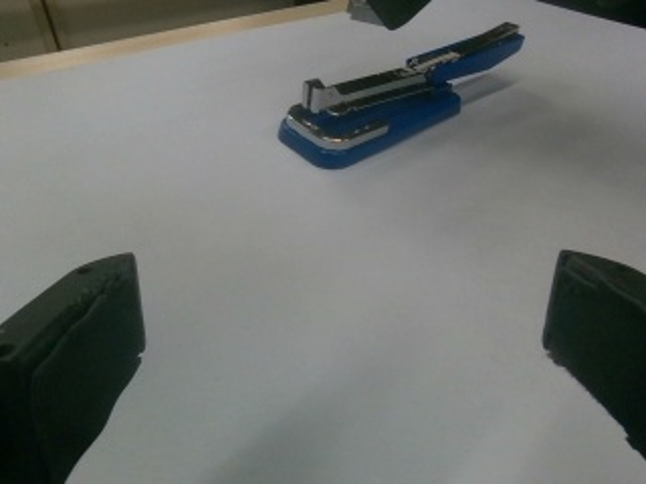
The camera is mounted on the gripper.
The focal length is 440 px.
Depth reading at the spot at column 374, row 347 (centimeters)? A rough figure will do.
17 centimeters
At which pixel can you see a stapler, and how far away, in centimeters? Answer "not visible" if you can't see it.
column 386, row 99, 28 centimeters
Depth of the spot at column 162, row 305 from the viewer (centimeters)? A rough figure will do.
18 centimeters
